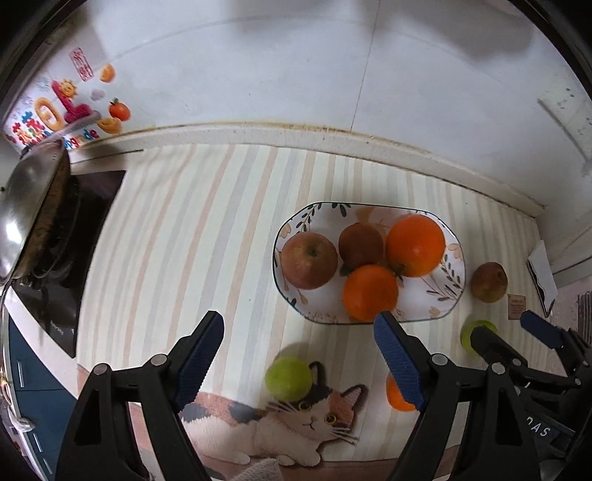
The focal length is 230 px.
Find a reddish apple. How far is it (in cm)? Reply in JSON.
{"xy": [310, 261], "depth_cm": 23.2}
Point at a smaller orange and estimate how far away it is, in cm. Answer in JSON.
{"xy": [370, 292], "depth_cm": 22.4}
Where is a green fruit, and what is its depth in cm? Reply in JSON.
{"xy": [289, 378], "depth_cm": 20.6}
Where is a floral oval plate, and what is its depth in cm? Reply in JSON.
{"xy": [442, 294], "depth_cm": 27.3}
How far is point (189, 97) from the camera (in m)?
0.279
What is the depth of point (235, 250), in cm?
30.7
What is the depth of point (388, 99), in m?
0.249
